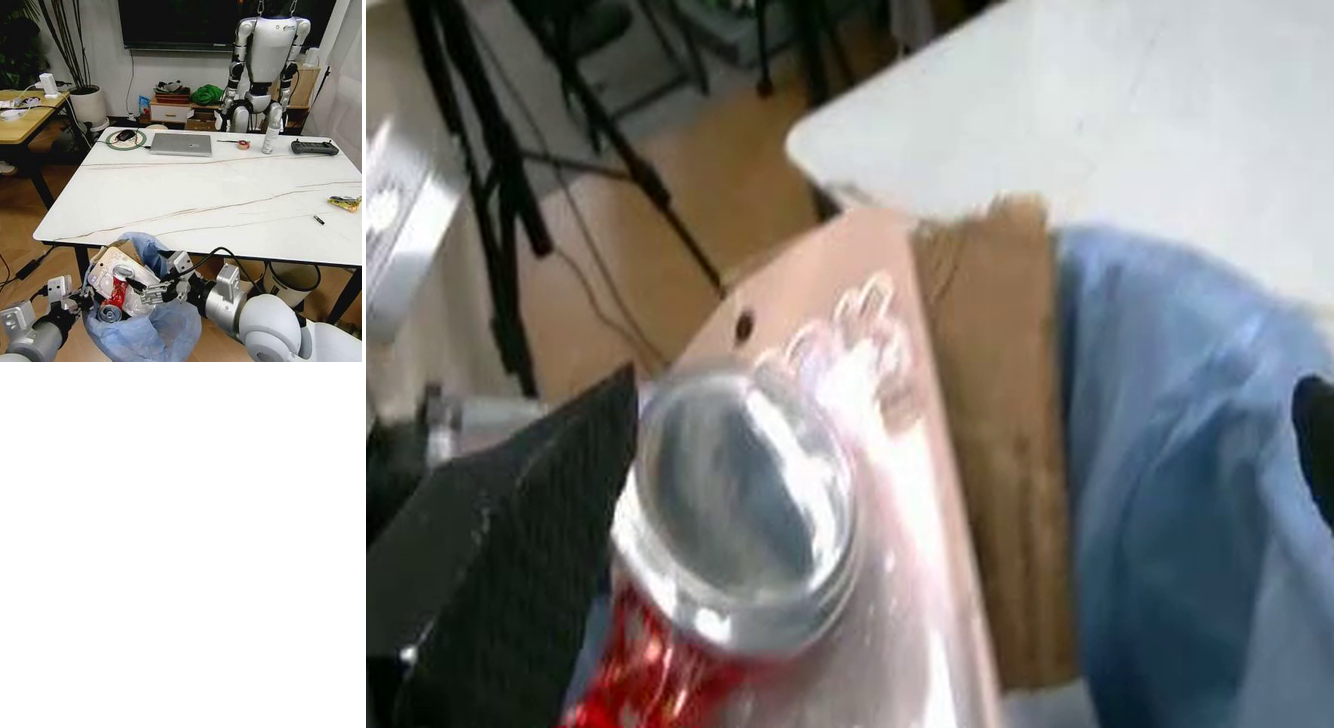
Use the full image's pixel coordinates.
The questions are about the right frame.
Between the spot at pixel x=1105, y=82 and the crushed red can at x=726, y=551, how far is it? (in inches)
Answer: 16.8in
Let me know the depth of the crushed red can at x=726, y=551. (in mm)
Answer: 158mm
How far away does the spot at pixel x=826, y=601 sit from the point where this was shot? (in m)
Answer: 0.150m
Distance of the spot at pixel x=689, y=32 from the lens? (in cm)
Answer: 264.6cm
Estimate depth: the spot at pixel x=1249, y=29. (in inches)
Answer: 19.4in
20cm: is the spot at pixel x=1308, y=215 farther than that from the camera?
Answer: Yes
